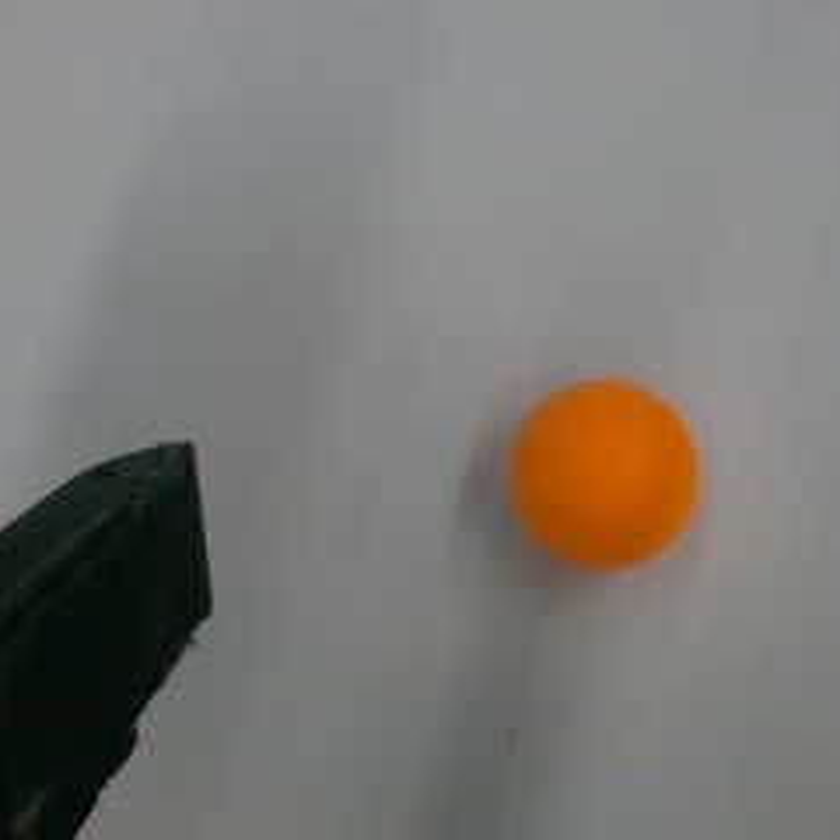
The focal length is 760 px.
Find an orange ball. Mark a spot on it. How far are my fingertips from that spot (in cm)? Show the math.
Where the fingertips would meet: pixel (572, 470), depth ≈ 11.4 cm
Orange ball: pixel (603, 474), depth ≈ 15.0 cm
Forward = object depth − fingertip depth = 15.0 − 11.4 = 3.6 cm
Right of the fingertips ≈ 0.9 cm
Down from the fingertips ≈ 0.3 cm
Total distance = √(forward² + right² + down²) = √(3.6² + 0.9² + 0.3²) = 3.7 cm
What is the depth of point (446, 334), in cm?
19.8
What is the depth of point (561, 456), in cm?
15.2
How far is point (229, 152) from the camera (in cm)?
21.0
